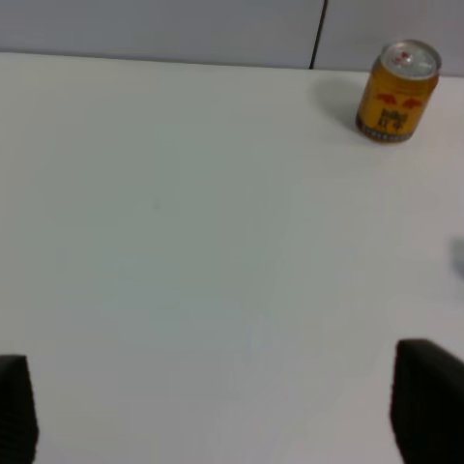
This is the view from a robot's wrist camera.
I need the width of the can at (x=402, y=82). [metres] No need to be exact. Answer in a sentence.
The width across the can at (x=402, y=82) works out to 0.06m.
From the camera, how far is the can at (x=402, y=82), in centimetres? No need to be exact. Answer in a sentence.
The camera is separated from the can at (x=402, y=82) by 54cm.
